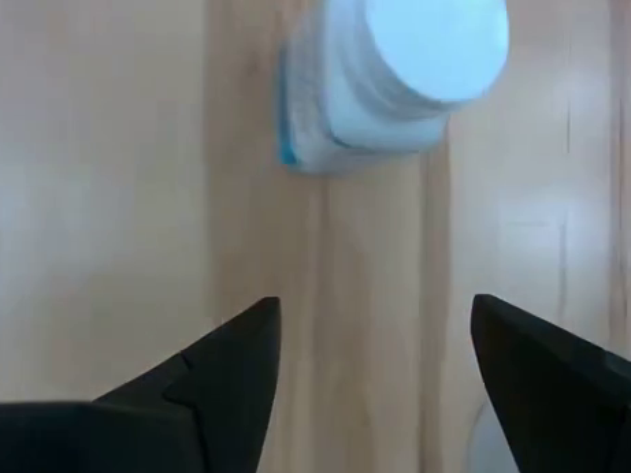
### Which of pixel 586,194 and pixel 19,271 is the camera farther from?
pixel 586,194

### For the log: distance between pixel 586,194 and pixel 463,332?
approximately 0.108 meters

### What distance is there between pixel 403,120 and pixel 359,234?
approximately 0.081 meters

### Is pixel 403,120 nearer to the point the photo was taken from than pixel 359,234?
yep

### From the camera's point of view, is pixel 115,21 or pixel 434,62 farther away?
pixel 115,21

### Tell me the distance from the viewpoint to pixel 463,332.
approximately 0.205 meters

